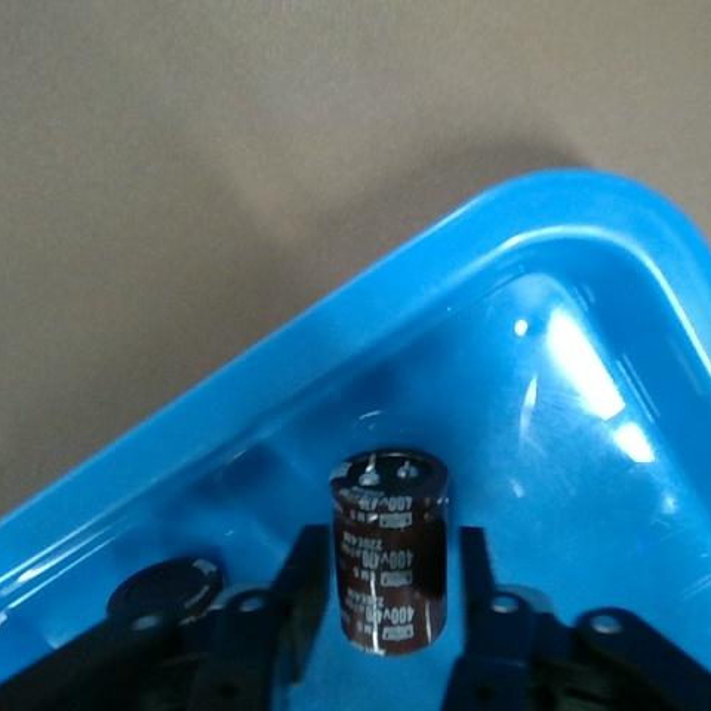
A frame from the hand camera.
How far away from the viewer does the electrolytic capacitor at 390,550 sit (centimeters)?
13.6

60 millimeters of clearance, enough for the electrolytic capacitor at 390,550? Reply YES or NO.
YES.

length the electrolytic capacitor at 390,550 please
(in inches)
2.0

